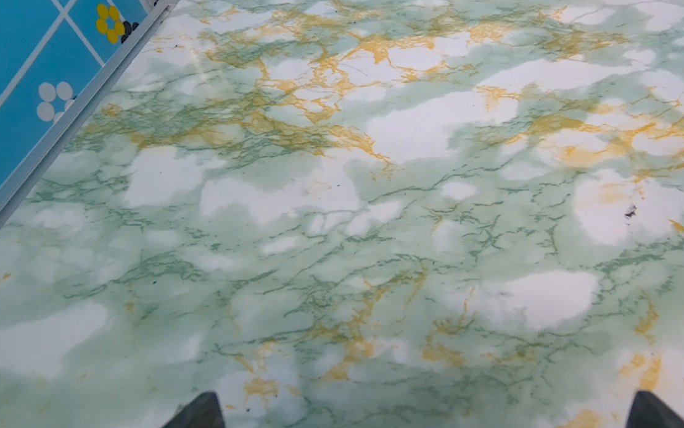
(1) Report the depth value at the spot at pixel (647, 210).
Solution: 180 mm
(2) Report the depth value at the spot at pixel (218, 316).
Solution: 199 mm
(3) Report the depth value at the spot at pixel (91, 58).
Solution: 402 mm
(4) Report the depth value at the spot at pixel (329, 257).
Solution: 204 mm
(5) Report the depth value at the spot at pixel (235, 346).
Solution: 190 mm
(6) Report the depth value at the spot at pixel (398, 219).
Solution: 207 mm
